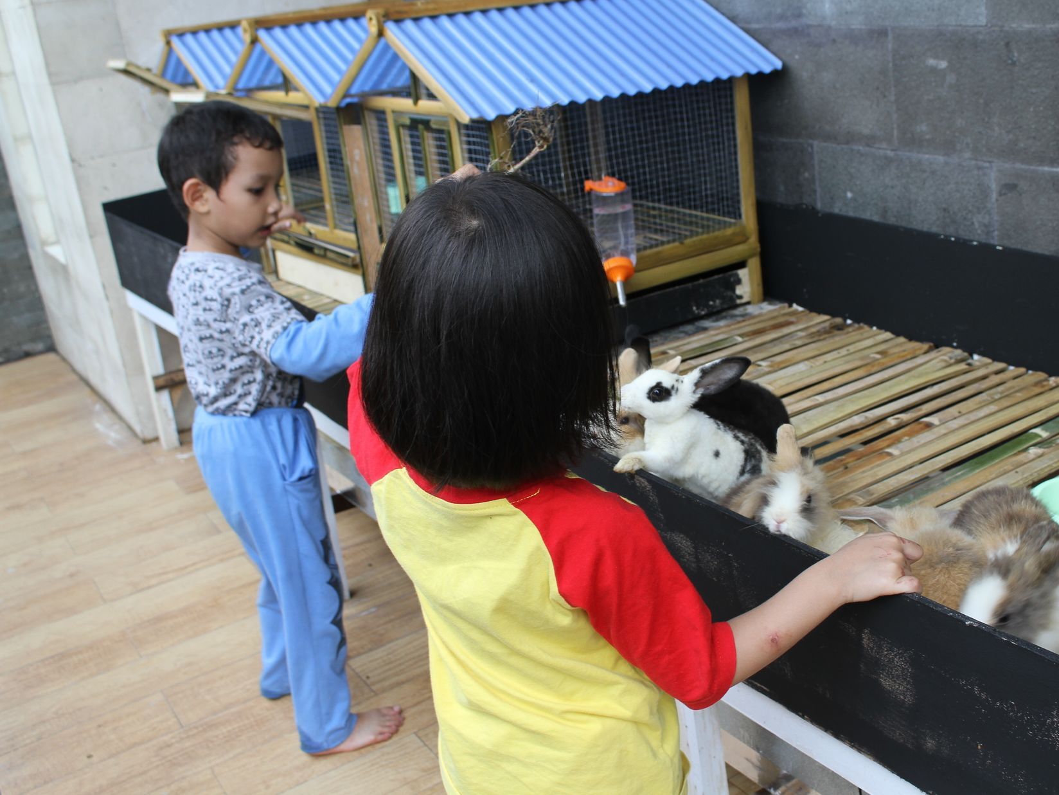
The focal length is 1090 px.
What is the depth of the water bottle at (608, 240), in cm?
289.3
